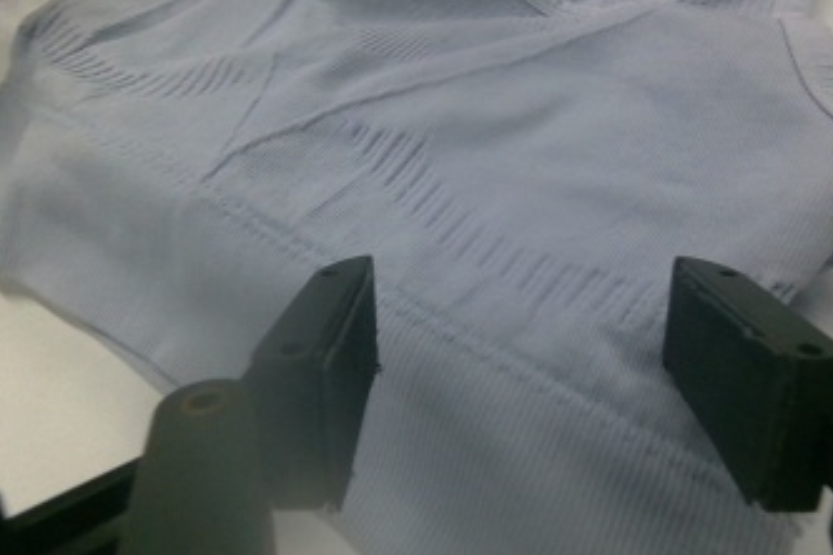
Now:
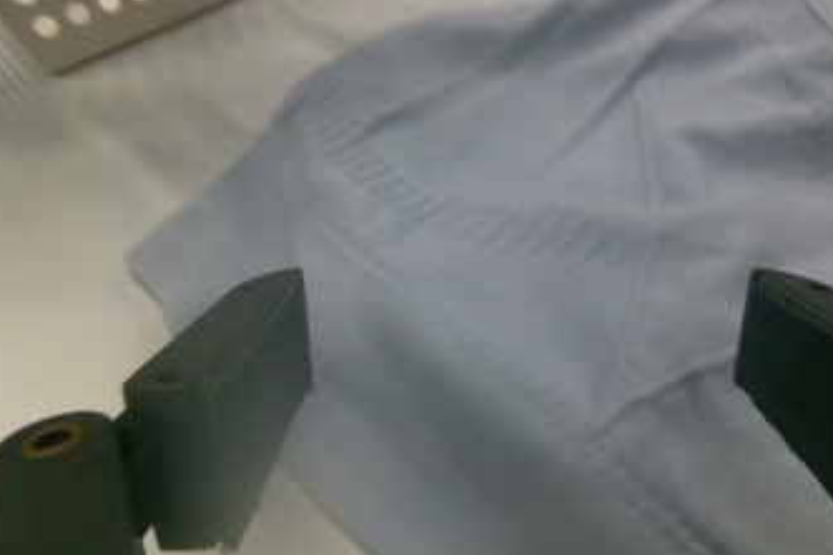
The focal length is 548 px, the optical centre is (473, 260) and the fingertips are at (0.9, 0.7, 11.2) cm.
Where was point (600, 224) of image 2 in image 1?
[240, 60]
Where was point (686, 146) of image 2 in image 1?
[326, 4]
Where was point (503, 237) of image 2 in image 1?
[180, 88]
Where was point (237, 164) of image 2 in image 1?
out of view
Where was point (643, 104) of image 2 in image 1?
out of view
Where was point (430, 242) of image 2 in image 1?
[119, 99]
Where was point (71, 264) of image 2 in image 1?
out of view
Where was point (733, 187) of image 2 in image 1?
[359, 24]
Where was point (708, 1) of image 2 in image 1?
out of view
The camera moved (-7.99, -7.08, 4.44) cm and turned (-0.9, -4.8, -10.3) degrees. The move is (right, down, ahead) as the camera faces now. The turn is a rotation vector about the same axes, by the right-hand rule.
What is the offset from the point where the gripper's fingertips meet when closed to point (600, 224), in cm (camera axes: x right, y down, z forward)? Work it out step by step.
Match in image 1: (240, 60)
Lens distortion: small
Without the rotation = (240, 60) rotated by (0.9, 4.8, 10.3) degrees = (330, 22)
Shift in x = 330 − 600 = -270 px
Pixels from centre = 330 − 473 = -143 px
Depth = (focal length × move right − pixels from centre × move ahead) / shift = (548 × (-7.99) − (-143) × 4.44) / (-270) = (-4378.52 − (-634.92)) / (-270) = -3743.6 / (-270) = 13.9 cm
Right of the camera = (x − centre x) × depth / focal length = (600 − 473) × 13.9 / 548 = 3.2 cm
Down from the camera = (y − centre y) × depth / focal length = (224 − 260) × 13.9 / 548 = -0.9 cm
Offset = (right, down, depth) − fingertips = (3.2, -0.9, 13.9) − (0.9, 0.7, 11.2) = (2.3, -1.6, 2.7) cm
If I closed now, would that point be between the fingertips? no
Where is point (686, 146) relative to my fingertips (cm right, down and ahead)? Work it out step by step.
Match in image 1: (326, 4)
Lens distortion: small
Without the rotation = (326, 4) rotated by (0.9, 4.8, 10.3) degrees = (421, -21)
Shift in x = 421 − 686 = -265 px
Pixels from centre = 421 − 473 = -52 px
Depth = (focal length × move right − pixels from centre × move ahead) / shift = (548 × (-7.99) − (-52) × 4.44) / (-265) = (-4378.52 − (-230.88)) / (-265) = -4147.64 / (-265) = 15.7 cm
Right of the camera = (x − centre x) × depth / focal length = (686 − 473) × 15.7 / 548 = 6.1 cm
Down from the camera = (y − centre y) × depth / focal length = (146 − 260) × 15.7 / 548 = -3.3 cm
Offset = (right, down, depth) − fingertips = (6.1, -3.3, 15.7) − (0.9, 0.7, 11.2) = (5.2, -4.0, 4.5) cm
If I closed now, would that point be between the fingertips? no
